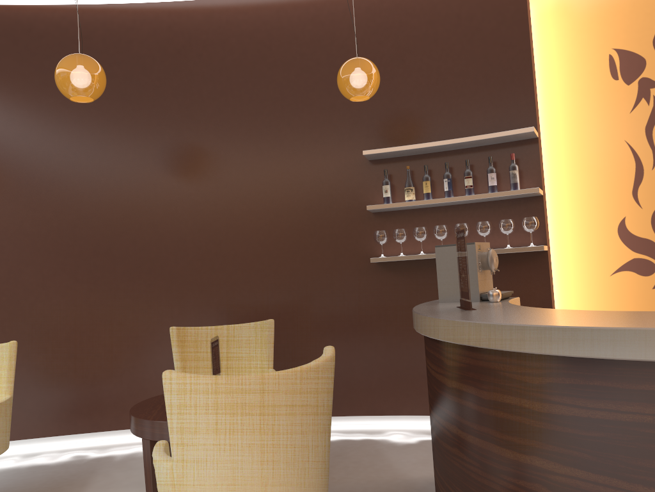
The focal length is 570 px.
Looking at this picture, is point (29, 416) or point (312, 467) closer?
point (312, 467)

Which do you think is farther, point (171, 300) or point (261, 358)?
point (171, 300)

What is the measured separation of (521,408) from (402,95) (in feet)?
10.7

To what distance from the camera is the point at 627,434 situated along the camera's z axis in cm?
179

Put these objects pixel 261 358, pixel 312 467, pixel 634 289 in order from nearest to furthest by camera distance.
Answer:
1. pixel 312 467
2. pixel 261 358
3. pixel 634 289

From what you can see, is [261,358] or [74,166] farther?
[74,166]

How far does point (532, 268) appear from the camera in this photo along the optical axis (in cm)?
435

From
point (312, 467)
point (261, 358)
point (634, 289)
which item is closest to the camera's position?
point (312, 467)

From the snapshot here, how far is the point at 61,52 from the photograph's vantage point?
16.2 feet

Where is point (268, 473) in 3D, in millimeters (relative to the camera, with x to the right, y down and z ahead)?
(-209, 812, 2024)

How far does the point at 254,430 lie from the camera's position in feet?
6.56

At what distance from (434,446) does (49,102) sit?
4.22 m

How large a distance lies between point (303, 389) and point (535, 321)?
2.89ft

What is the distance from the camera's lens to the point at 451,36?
15.2 ft

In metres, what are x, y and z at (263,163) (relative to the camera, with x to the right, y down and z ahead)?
(-0.56, -0.72, 4.95)

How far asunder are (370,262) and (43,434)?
3092mm

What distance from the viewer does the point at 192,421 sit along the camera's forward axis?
199 cm

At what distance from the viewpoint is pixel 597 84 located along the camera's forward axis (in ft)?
15.8

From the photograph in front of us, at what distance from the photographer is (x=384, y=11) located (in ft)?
15.8

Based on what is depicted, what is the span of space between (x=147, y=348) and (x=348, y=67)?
9.46 feet

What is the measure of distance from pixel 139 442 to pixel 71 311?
1.25 metres

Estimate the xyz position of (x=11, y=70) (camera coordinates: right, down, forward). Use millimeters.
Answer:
(-2708, -1507, 4867)

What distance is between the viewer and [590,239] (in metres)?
4.85
